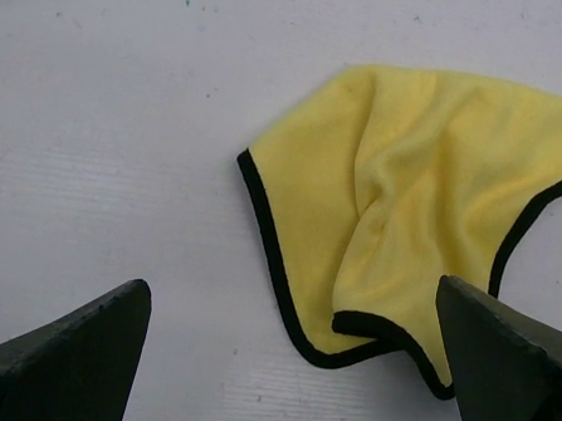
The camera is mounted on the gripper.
The distance from the camera to pixel x=507, y=269 comes out to 32.8 cm.
The distance from the camera to pixel x=156, y=297 is 29.7 cm.
Seen from the camera, pixel x=14, y=45 lies at a depth of 30.3 cm.
The z-distance from the camera to pixel x=366, y=401 is 30.5 cm.
